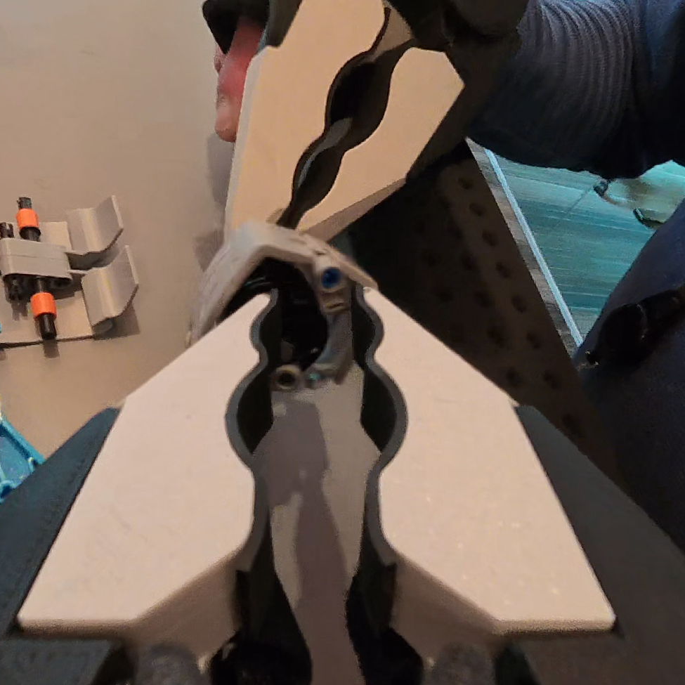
Please compare the surface at (286, 178) and the surface at (589, 324) and say which is nearer to the camera.
(A) the surface at (589, 324)
(B) the surface at (286, 178)
Answer: (B)
How far back from the lens is the surface at (271, 294)?
(A) 0.077 m
(B) 0.128 m
Answer: (B)
Compute the depth of the surface at (100, 228) in camera coordinates.
(A) 0.329 m
(B) 0.216 m
Answer: (B)
Going by depth from the camera, is the surface at (461, 640) the nearer one relative to the surface at (628, 342)?
(A) No
(B) Yes
Answer: (B)
How much distance separates the camera from the surface at (45, 407)?
(A) 0.607 m
(B) 0.407 m
(C) 0.183 m
(D) 0.273 m
Answer: (C)
Give an estimate of the distance between the surface at (461, 640) and the surface at (100, 228).
(A) 0.069 m
(B) 0.201 m
(C) 0.040 m
(D) 0.118 m
Answer: (B)
